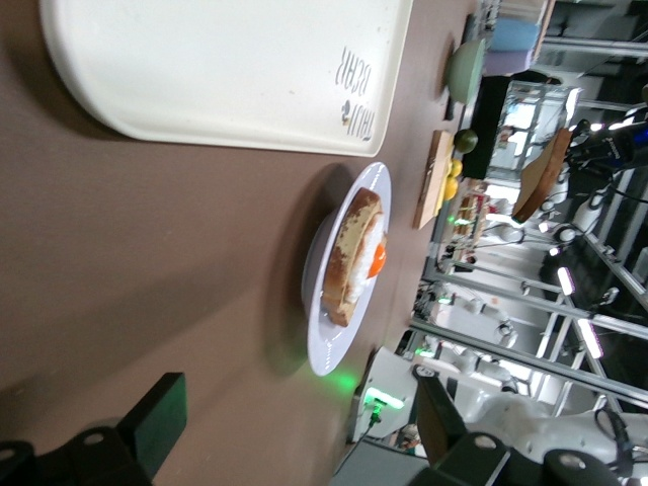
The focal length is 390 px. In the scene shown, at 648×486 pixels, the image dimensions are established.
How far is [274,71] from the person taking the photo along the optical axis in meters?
0.23

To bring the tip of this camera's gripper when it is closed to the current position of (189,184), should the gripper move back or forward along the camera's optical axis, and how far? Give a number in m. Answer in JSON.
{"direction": "forward", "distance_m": 0.028}

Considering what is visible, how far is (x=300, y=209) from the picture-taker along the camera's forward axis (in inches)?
12.64

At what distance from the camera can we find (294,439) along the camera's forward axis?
0.47 meters

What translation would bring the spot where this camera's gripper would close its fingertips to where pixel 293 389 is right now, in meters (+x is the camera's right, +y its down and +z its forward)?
(-0.026, 0.089, 0.253)

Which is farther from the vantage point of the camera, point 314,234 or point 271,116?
point 314,234

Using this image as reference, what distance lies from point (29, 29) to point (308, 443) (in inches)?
21.37

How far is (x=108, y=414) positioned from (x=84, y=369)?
0.03 metres

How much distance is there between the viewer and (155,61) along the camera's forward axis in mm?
152

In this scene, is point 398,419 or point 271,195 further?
point 398,419

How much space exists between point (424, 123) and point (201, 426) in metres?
0.66

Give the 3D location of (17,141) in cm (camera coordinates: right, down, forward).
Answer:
(-9.3, -3.2, 11.7)

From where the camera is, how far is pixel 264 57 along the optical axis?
21.8 cm

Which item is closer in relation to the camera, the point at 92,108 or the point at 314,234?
the point at 92,108

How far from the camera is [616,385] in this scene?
4.398ft

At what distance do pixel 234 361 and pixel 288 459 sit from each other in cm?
25.6

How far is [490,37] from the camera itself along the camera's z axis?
1.03m

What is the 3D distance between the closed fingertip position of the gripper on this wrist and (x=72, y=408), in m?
0.10

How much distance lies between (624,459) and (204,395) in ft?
2.08

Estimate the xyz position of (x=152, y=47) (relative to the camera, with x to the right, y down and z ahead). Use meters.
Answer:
(-0.067, -0.077, 0.149)

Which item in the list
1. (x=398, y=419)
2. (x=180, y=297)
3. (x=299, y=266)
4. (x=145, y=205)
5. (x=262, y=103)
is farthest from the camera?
(x=398, y=419)

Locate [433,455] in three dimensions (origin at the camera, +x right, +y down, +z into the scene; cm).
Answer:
(3.4, 6.6, 12.5)

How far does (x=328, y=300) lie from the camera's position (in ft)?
1.15

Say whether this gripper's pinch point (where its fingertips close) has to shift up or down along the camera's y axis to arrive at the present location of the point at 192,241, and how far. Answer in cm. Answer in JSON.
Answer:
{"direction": "up", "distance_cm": 6.5}

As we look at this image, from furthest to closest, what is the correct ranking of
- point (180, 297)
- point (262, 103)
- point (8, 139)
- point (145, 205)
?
point (262, 103)
point (180, 297)
point (145, 205)
point (8, 139)

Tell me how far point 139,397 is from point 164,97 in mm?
144

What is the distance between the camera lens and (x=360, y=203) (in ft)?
1.10
